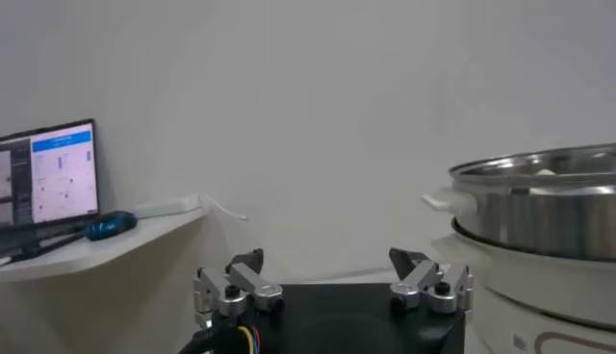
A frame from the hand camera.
Q1. distance from camera to the surface at 332,142 in cm?
A1. 66.9cm.

Q2. Is the surface at 536,247 less than 50cm out from the lens?
A2. Yes.

Q3. The surface at 33,97 — depth in cm?
A3. 74.2cm.

Q4. Please report the distance between the lens and the surface at 159,263. Give it in cm.
A4. 75.2cm.

Q5. Based on this photo, what's the distance between the surface at 332,142 and the surface at 159,263 in cm?
A5. 50.0cm.

Q6. Estimate how far the surface at 536,247 lies from the surface at 283,181 in the physical scene. Give it in cm.
A6. 49.3cm.

Q7. Find the depth of the surface at 141,58. Give it in cm.
A7. 69.9cm.

Q8. depth of the surface at 71,32
Give it in cm.
A8. 71.3cm.

